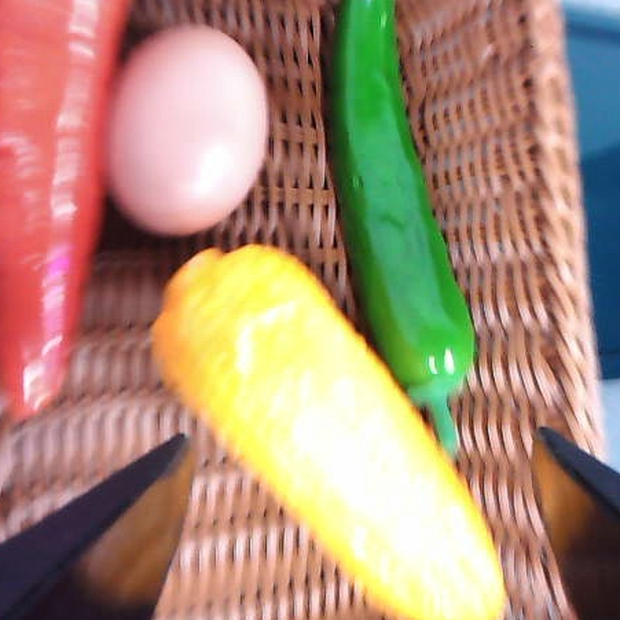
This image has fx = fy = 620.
**Need to align with the carrot at (39, 175): what's my horizontal and vertical correction? Roughly is fine.**
Left 0.08 m, up 0.05 m.

**How far ahead of your fingertips is the carrot at (39, 175), counting only the way the gripper faces? Roughly is fine.**
Roughly 0.05 m.

**Is the closest approach of the TCP's axis to the pinkish egg at (186, 127) within 0.03 m? Write 1 for yes and 0 for no.**
0

**Figure out whether the corn at (327, 429) lies left or right of the hand.**
Left.

**Determine the displacement, expressed in the gripper frame, that brings the fingertips to the green pepper at (397, 230). Roughly is fine.**
Right 0.01 m, up 0.02 m, forward 0.08 m.

**Given the gripper's current pointing direction, how far ahead of the fingertips is the corn at (327, 429)? Roughly is fine.**
Roughly 0.03 m.

**Robot self-check: advance 0.1 m in gripper direction; still short of the pinkish egg at (186, 127)? Write 1 for yes and 0 for no.**
0

